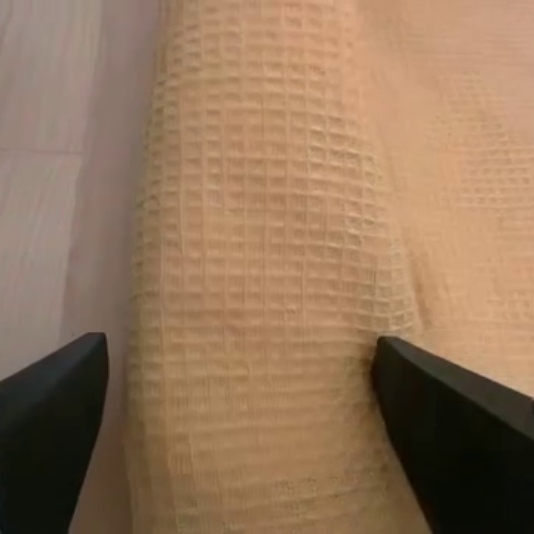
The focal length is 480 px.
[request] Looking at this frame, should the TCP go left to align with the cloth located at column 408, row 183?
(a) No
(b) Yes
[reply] (a)
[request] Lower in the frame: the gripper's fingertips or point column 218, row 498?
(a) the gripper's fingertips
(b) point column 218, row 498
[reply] (b)
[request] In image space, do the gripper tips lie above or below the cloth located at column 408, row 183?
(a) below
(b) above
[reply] (a)
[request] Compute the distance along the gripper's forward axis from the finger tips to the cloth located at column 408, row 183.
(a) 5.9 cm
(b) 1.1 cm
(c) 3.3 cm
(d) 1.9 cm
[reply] (a)
